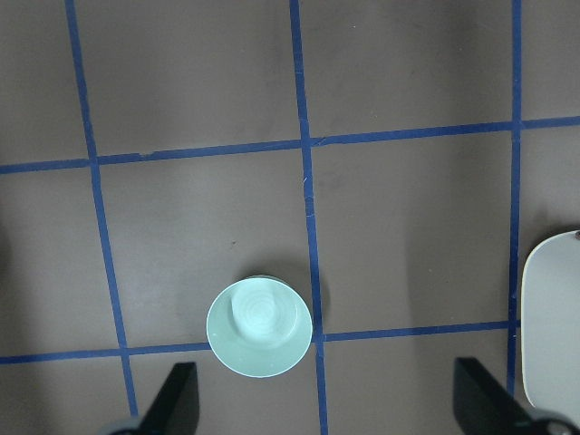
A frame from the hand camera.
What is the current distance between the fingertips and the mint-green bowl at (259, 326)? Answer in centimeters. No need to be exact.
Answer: 36cm
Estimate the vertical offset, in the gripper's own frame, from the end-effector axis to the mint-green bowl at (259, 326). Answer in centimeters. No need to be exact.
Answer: 11cm down
